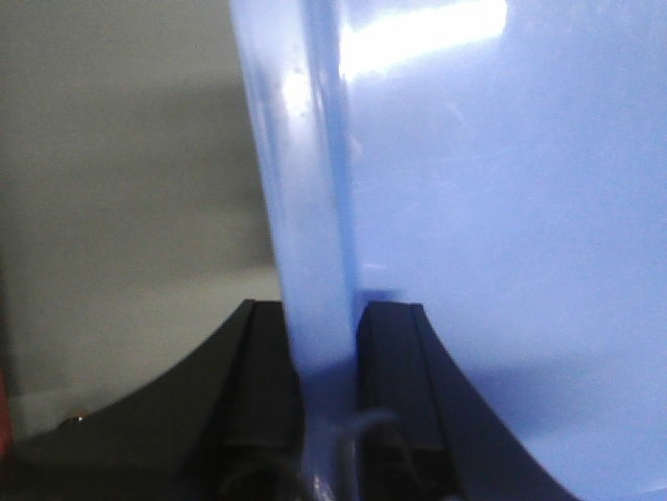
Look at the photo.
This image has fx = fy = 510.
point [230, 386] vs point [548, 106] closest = point [230, 386]
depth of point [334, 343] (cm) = 9.3
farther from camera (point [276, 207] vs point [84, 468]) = point [276, 207]
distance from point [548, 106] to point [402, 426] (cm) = 9.6
